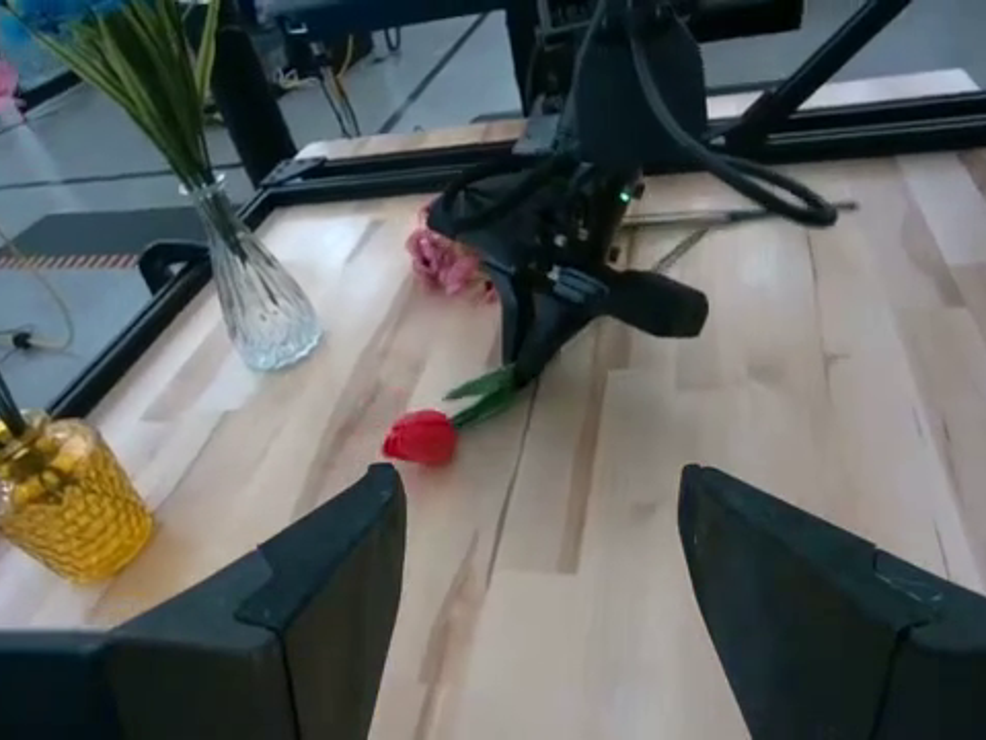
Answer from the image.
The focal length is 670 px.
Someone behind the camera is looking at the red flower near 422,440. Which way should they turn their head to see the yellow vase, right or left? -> Left
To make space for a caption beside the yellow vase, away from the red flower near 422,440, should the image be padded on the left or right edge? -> Left
